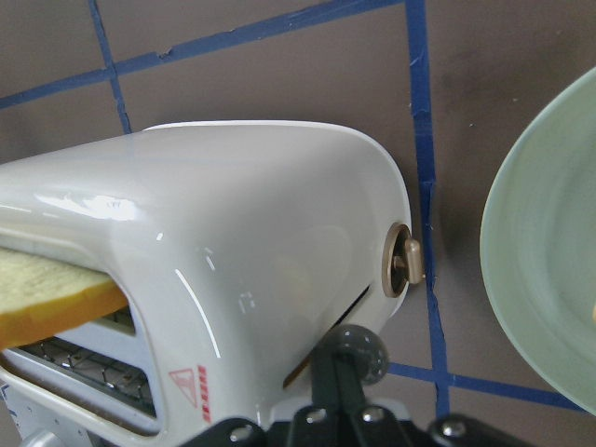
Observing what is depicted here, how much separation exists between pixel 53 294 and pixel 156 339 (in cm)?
4.0

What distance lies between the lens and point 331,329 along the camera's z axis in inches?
6.59

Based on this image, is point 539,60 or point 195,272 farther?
point 539,60

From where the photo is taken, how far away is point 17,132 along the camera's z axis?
445mm

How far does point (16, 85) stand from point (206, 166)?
1.164 ft

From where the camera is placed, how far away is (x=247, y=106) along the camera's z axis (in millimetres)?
294

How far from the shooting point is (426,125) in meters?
0.239

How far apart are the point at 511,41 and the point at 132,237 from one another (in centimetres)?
19.3

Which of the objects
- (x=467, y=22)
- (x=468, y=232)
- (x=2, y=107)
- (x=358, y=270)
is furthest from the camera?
(x=2, y=107)

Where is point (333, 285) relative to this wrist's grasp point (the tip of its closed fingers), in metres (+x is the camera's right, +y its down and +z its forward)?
(0.001, -0.034, 0.013)

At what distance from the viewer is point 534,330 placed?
0.753ft

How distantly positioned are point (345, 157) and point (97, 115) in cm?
26.4

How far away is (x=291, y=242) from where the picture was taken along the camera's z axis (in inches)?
6.25

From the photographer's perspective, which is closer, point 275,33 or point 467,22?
point 467,22

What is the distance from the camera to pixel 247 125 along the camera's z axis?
27.7 centimetres

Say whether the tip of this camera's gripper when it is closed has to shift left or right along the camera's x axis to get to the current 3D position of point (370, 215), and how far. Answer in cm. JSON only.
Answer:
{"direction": "right", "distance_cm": 2.1}

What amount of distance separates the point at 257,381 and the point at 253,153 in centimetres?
10.0

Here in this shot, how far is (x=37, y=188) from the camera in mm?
175

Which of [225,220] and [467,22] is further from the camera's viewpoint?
[467,22]

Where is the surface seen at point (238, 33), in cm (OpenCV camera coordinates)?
(-4.2, -12.1, 27.8)

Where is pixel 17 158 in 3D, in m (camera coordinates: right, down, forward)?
(-0.310, -0.067, 0.463)

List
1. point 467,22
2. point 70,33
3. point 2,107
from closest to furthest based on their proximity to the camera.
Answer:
point 467,22
point 70,33
point 2,107

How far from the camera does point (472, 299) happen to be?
10.26 inches

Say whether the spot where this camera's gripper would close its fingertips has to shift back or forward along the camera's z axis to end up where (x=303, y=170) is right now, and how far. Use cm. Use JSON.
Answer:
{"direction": "forward", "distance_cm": 2.5}

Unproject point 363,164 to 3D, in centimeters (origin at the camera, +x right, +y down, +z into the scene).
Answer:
(3.1, -2.9, 21.9)

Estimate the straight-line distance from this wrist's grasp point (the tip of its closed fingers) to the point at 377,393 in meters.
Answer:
0.183

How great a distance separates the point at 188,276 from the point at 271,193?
0.047 meters
